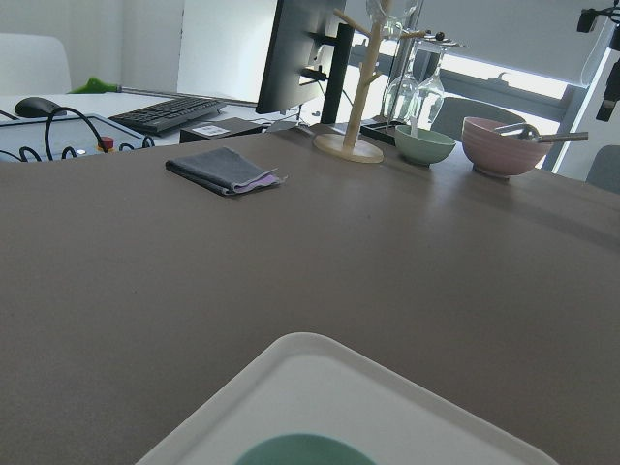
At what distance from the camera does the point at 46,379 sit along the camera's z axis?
0.915 ft

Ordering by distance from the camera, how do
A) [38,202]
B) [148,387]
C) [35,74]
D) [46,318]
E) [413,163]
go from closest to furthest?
1. [148,387]
2. [46,318]
3. [38,202]
4. [413,163]
5. [35,74]

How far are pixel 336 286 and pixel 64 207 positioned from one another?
29.8 centimetres

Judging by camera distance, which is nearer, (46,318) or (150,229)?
(46,318)

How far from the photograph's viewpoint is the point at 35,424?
0.251 metres

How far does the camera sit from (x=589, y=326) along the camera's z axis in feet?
1.586

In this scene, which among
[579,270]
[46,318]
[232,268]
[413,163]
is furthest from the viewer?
[413,163]

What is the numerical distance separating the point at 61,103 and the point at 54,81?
2.895 ft

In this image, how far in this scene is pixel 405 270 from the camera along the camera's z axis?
1.679 feet

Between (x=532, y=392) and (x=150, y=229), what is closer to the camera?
(x=532, y=392)

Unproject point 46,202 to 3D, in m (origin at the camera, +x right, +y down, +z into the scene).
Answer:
(-0.281, -0.034, 0.478)

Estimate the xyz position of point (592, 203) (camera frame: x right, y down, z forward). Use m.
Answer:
(0.610, -0.068, 0.973)

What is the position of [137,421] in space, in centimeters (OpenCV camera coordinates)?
(-10.3, 11.0, 26.6)

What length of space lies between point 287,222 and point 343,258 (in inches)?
3.74

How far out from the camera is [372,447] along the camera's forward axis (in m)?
0.283

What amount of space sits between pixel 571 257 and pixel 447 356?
1.272 feet

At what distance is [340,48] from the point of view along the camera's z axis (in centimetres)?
109.4

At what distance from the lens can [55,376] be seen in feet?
0.927

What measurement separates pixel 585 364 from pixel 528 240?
30.0 cm

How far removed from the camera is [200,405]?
0.286 meters

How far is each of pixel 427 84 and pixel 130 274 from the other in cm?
98.6

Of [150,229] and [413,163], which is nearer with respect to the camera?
[150,229]

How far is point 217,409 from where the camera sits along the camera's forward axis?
0.911 ft
